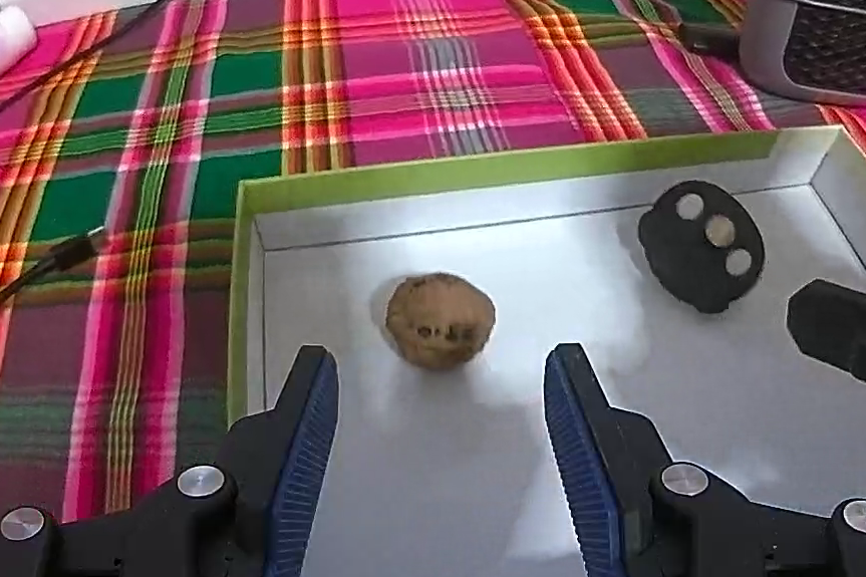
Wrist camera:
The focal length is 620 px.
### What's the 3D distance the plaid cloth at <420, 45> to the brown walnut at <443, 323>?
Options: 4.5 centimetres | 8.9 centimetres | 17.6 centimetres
17.6 centimetres

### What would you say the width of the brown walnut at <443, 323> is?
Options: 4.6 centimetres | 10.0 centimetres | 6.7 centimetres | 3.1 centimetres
3.1 centimetres

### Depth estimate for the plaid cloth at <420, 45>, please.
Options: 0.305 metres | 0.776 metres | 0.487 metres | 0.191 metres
0.305 metres

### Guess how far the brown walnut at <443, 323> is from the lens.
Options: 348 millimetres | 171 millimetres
171 millimetres

